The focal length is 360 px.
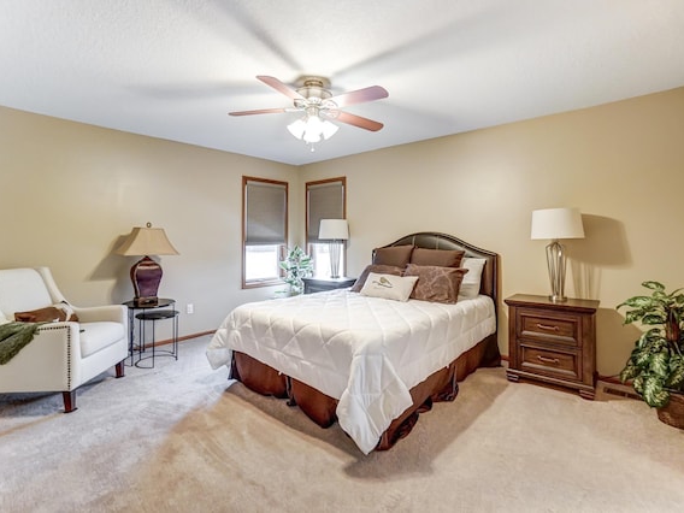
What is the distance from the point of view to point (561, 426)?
8.19 feet

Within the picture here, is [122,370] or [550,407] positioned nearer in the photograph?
[550,407]

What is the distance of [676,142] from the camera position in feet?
9.65

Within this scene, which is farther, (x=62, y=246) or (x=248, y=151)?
(x=248, y=151)

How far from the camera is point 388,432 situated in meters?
2.22

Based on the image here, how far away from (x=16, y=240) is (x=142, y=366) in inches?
66.2

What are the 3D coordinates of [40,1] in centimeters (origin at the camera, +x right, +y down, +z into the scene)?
(-159, -134, 189)

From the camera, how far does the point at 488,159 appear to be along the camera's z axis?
3.93 metres

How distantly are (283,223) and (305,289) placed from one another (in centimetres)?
129

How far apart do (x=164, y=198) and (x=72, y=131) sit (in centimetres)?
109

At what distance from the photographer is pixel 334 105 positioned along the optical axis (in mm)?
2656

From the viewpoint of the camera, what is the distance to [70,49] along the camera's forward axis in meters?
2.34

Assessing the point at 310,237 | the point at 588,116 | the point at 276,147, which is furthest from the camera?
the point at 310,237

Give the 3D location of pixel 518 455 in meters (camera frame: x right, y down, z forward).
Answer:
(1.06, 1.19, 2.15)

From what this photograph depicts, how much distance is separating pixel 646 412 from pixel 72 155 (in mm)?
5620

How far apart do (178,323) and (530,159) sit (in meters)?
4.48

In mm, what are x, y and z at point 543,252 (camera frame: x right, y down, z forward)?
(2031, -43, 3617)

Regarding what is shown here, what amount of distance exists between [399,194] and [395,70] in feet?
7.08

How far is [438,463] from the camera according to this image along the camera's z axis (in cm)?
208

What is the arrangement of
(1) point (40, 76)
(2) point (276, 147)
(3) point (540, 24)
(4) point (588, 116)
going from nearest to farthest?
(3) point (540, 24)
(1) point (40, 76)
(4) point (588, 116)
(2) point (276, 147)

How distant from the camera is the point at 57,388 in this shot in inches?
104

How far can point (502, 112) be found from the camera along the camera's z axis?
3472 millimetres
